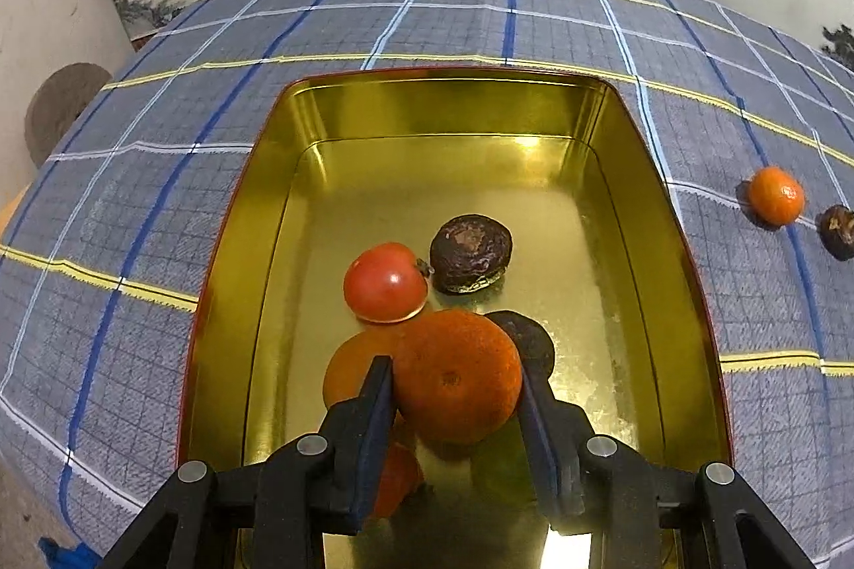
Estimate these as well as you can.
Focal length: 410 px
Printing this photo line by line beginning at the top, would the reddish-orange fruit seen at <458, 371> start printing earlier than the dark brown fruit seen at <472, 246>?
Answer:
no
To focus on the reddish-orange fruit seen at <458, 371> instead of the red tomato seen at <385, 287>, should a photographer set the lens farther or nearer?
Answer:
nearer
